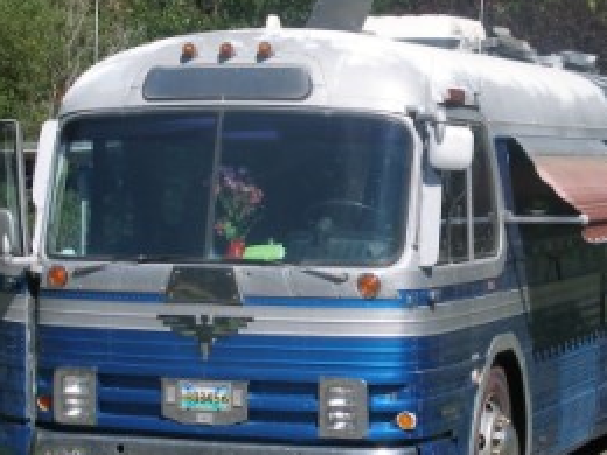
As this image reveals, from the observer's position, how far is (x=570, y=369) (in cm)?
1314

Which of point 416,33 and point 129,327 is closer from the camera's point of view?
point 129,327

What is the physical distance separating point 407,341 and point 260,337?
802 mm

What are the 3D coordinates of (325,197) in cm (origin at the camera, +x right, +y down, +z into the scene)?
(12, -17, 1030)

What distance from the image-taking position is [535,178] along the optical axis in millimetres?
12062

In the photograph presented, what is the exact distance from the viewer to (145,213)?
10603 millimetres

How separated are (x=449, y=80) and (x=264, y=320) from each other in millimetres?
2028

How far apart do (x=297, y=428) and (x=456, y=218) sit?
1.63 meters

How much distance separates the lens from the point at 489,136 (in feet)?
38.0

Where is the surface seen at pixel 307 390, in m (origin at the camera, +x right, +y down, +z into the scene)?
(0.02, 0.88, 10.06)

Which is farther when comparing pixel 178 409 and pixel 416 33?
pixel 416 33

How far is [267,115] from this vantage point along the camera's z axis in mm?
10555

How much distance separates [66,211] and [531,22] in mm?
33591

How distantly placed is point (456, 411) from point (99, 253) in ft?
7.27

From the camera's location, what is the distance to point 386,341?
32.5 ft

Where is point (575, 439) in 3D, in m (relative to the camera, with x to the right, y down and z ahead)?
(1.95, 1.52, 13.42)

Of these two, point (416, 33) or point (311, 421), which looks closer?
point (311, 421)

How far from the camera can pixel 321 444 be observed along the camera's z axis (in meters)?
10.0

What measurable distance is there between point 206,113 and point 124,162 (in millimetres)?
550

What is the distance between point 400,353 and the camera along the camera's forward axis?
32.6ft

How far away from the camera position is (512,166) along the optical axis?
1194 centimetres
